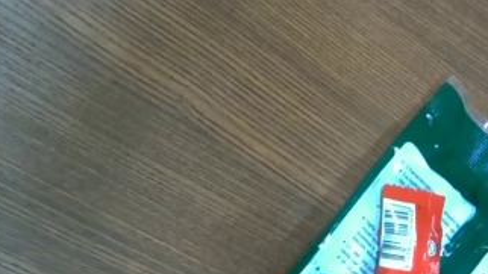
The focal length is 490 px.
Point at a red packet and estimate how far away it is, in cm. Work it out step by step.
Position in the image: (411, 227)
Opposite edges: (378, 254), (440, 259)
Span in the image = sqrt((440 - 378)^2 + (259 - 254)^2) = 62 px
Real span ≈ 2.9 cm
Depth = focal length * real span / span in the image = 490 * 2.9 / 62 = 22.9 cm
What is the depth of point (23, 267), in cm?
22.0
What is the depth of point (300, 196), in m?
0.246
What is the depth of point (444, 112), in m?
0.259
